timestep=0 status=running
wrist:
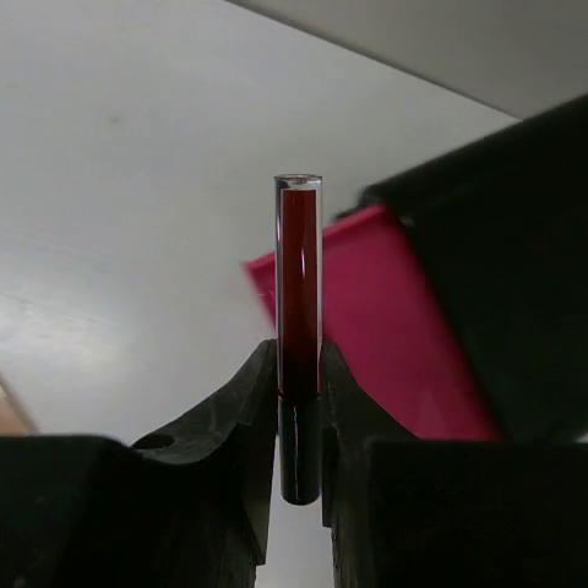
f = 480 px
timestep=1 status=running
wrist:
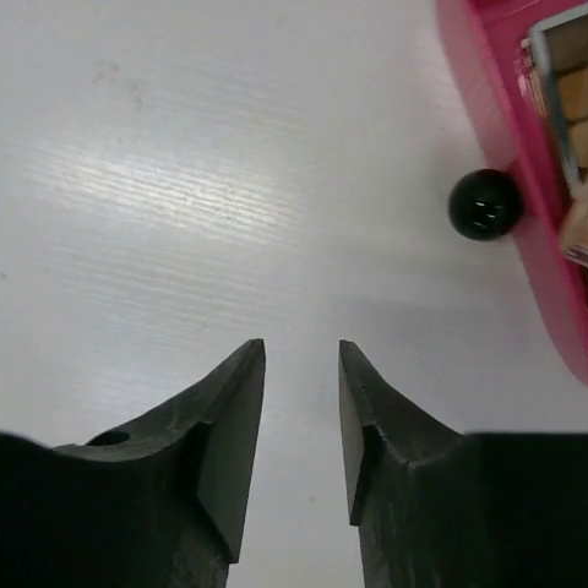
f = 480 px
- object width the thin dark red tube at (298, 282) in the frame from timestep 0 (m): 0.012
